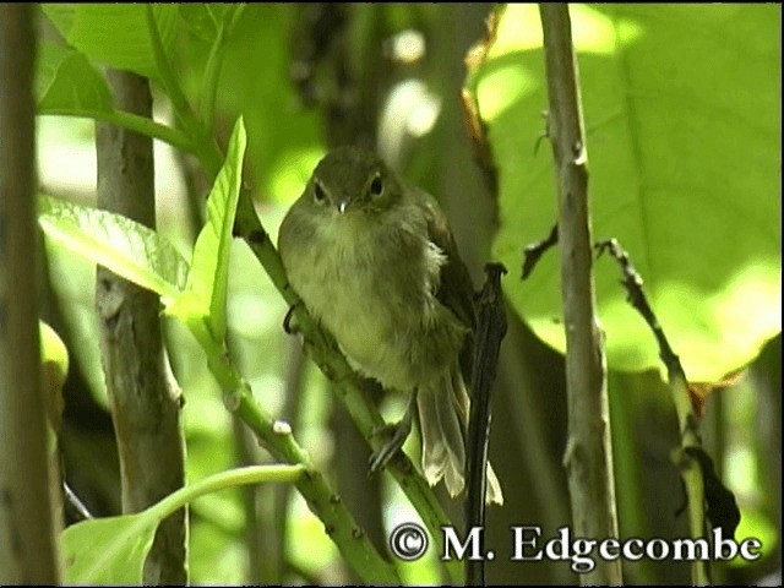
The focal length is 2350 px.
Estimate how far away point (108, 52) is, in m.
0.624
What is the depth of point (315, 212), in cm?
92.5
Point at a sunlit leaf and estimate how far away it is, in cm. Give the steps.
Location: (652, 174)
Edge pixels: (608, 5), (707, 380)
Span in the image = sqrt((707 - 608)^2 + (380 - 5)^2) = 388 px
True span: about 12.3 cm
Depth = focal length * true span / span in the image = 2350 * 12.3 / 388 = 74.5 cm
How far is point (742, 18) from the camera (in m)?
0.766
